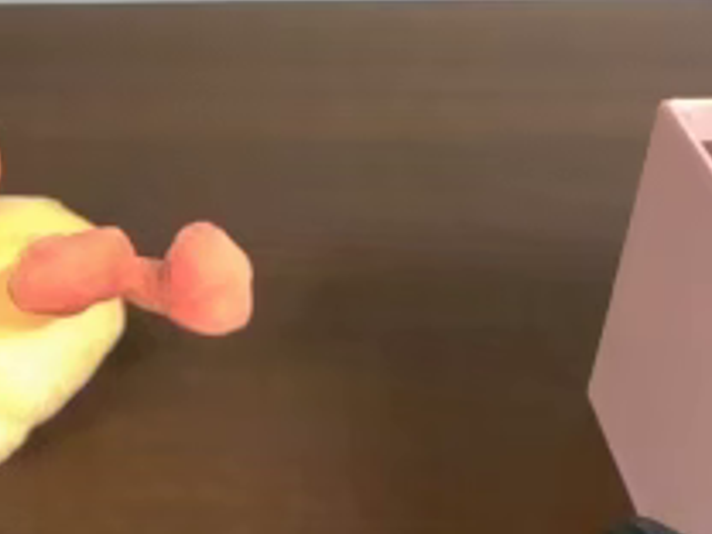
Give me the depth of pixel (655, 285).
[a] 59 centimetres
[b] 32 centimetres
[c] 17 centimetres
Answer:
[b] 32 centimetres
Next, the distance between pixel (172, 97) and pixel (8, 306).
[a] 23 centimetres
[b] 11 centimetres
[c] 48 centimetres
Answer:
[a] 23 centimetres
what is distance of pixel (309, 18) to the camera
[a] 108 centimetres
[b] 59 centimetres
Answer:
[b] 59 centimetres
